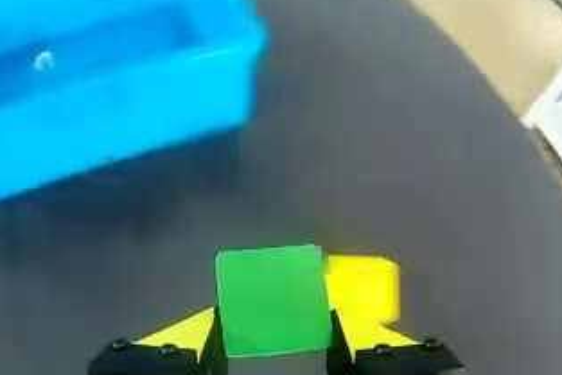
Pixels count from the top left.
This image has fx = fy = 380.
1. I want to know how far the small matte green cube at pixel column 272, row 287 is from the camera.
10.2 cm
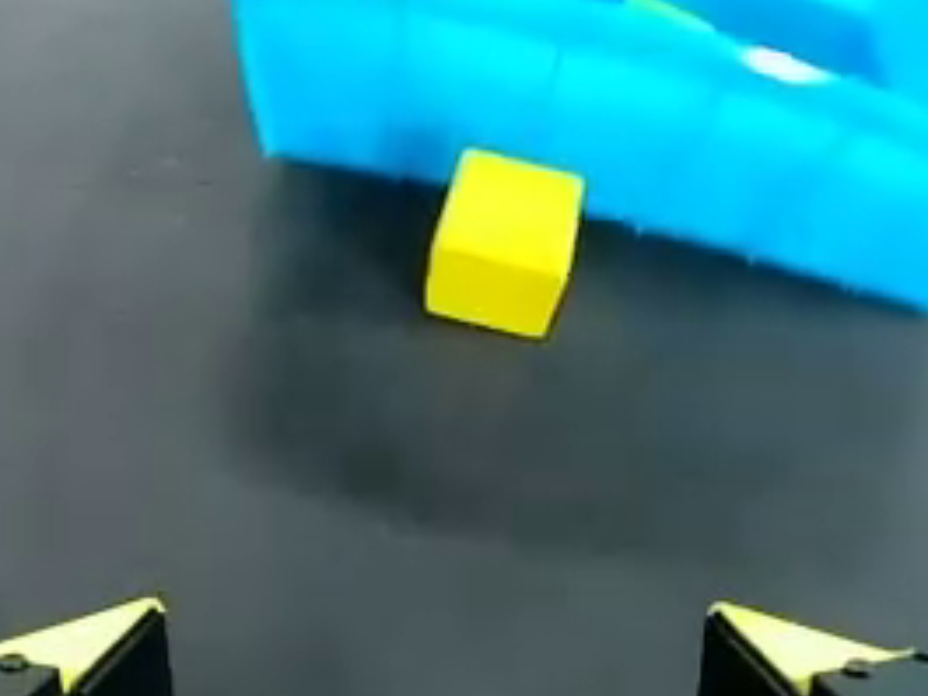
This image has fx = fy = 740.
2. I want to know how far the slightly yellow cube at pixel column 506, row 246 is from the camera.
16.0 cm
